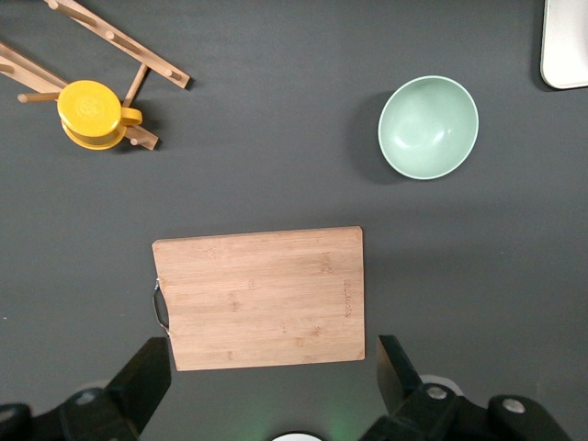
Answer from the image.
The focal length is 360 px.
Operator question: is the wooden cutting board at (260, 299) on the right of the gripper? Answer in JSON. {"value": false}
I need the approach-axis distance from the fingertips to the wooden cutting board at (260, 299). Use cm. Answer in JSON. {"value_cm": 41.2}
